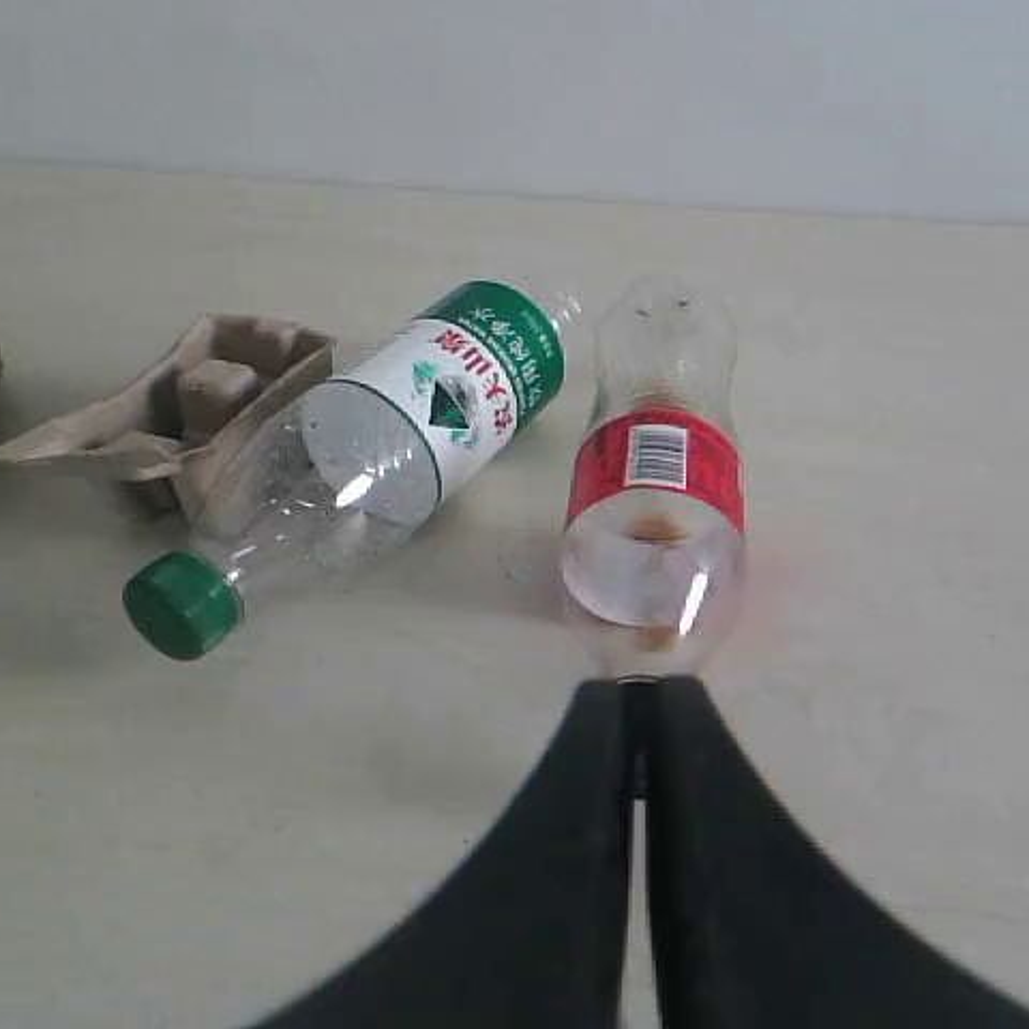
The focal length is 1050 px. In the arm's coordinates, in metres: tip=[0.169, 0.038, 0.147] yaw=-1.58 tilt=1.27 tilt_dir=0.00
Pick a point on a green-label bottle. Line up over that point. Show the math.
Green-label bottle: at (395, 461)
Spot straight below the gripper: below the image
Offset right in the image: about -0.086 m
Offset up in the image: about 0.219 m
Image right, in the arm's axes = (cos(yaw), sin(yaw)) = (cos(-1.58), sin(-1.58)) = (-0.009, -1.000)
Image up, in the arm's axes = (-sin(yaw), cos(yaw)) = (1.000, -0.009)
Move = offset right * image right + offset up * image up = -0.086 * (-0.009, -1.000) + 0.219 * (1.000, -0.009) = (0.220, 0.084) m
Target = tip + move = (0.169, 0.038) + (0.220, 0.084) = (0.389, 0.122) m
Distance to move = sqrt(0.220^2 + 0.084^2) = 0.235 m
Already lined up (within 0.02 m)? 0.235 >= 0.02, so no
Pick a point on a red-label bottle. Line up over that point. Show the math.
Red-label bottle: at (652, 483)
Spot straight below the gripper: below the image
Offset right in the image: about 0.002 m
Offset up in the image: about 0.185 m
Image right, in the arm's axes = (cos(yaw), sin(yaw)) = (cos(-1.58), sin(-1.58)) = (-0.009, -1.000)
Image up, in the arm's axes = (-sin(yaw), cos(yaw)) = (1.000, -0.009)
Move = offset right * image right + offset up * image up = 0.002 * (-0.009, -1.000) + 0.185 * (1.000, -0.009) = (0.185, -0.004) m
Target = tip + move = (0.169, 0.038) + (0.185, -0.004) = (0.354, 0.034) m
Distance to move = sqrt(0.185^2 + (-0.004)^2) = 0.185 m
Already lined up (within 0.02 m)? 0.185 >= 0.02, so no
